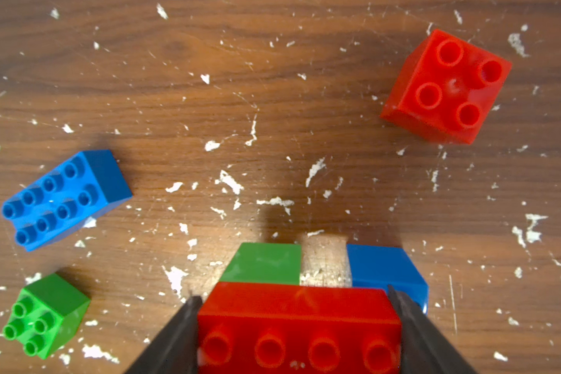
(1) If you read the image row by row starting at the top edge, which of the green square brick at (49, 310) or the small blue brick at (85, 187) comes up first?
Solution: the small blue brick
(2) Would the small blue brick at (85, 187) be on the right or left hand side of a person facing the camera head-on?
Solution: right
(3) If you crop this photo a little at a time from the bottom edge, which of the green square brick at (49, 310) or the small blue brick at (85, 187) gets cut off first?
Solution: the green square brick
